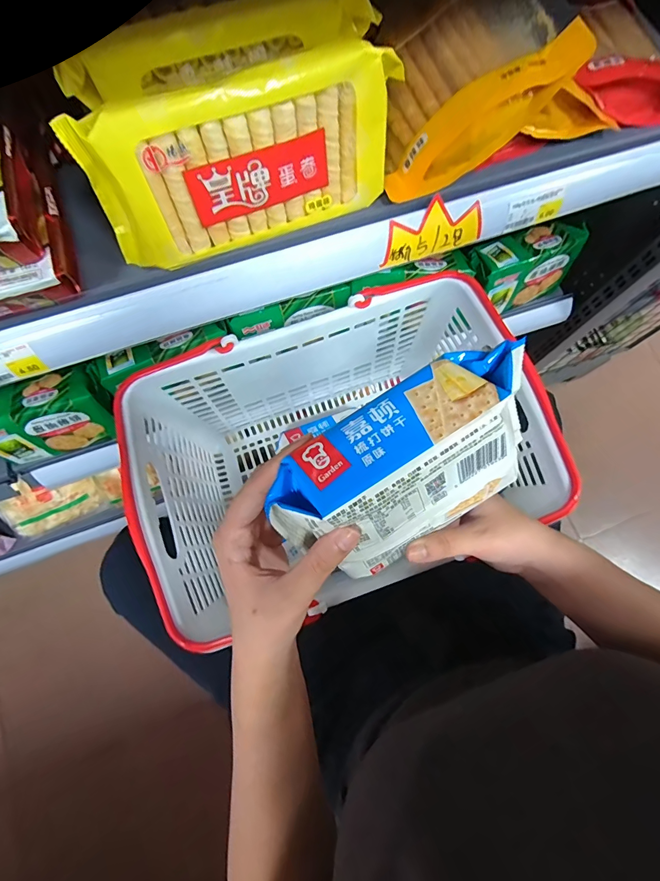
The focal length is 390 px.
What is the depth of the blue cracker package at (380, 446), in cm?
24.1
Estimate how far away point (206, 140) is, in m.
0.28
